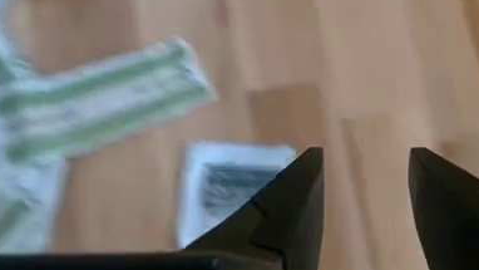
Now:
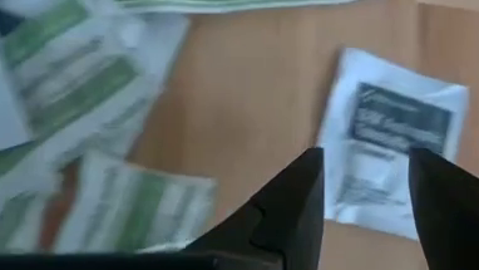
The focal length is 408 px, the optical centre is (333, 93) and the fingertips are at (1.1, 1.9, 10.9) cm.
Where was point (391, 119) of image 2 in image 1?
[235, 186]
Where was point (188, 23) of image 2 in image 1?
[67, 162]
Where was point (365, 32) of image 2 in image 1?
[205, 128]
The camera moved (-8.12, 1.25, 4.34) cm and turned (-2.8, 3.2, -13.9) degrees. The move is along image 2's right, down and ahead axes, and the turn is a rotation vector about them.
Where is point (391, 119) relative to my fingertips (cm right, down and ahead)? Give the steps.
In image 1: (235, 186)
Lens distortion: small
Without the rotation = (235, 186) rotated by (2.8, -3.2, 13.9) degrees = (194, 138)
Disparity in x = 194 − 391 = -197 px
Pixels from centre = 194 − 333 = -139 px
Depth = (focal length × move right − pixels from centre × move ahead) ÷ disparity = (408 × (-8.12) − (-139) × 4.34) ÷ (-197) = (-3312.96 − (-603.26)) ÷ (-197) = -2709.7 ÷ (-197) = 13.8 cm
Right of the camera = (x − centre x) × depth ÷ focal length = (391 − 333) × 13.8 ÷ 408 = 2.0 cm
Down from the camera = (y − centre y) × depth ÷ focal length = (119 − 93) × 13.8 ÷ 408 = 0.9 cm
From the fingertips = (right, down, depth) − fingertips = (2.0, 0.9, 13.8) − (1.1, 1.9, 10.9) = (0.9, -1.0, 2.9) cm
Between the fingers? no
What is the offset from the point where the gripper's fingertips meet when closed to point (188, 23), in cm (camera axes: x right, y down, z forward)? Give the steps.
In image 1: (67, 162)
Lens distortion: small
Without the rotation = (67, 162) rotated by (2.8, -3.2, 13.9) degrees = (28, 73)
Disparity in x = 28 − 188 = -160 px
Pixels from centre = 28 − 333 = -305 px
Depth = (focal length × move right − pixels from centre × move ahead) ÷ disparity = (408 × (-8.12) − (-305) × 4.34) ÷ (-160) = (-3312.96 − (-1323.7)) ÷ (-160) = -1989.26 ÷ (-160) = 12.4 cm
Right of the camera = (x − centre x) × depth ÷ focal length = (188 − 333) × 12.4 ÷ 408 = -4.4 cm
Down from the camera = (y − centre y) × depth ÷ focal length = (23 − 93) × 12.4 ÷ 408 = -2.1 cm
From the fingertips = (right, down, depth) − fingertips = (-4.4, -2.1, 12.4) − (1.1, 1.9, 10.9) = (-5.5, -4.0, 1.5) cm
Between the fingers? no
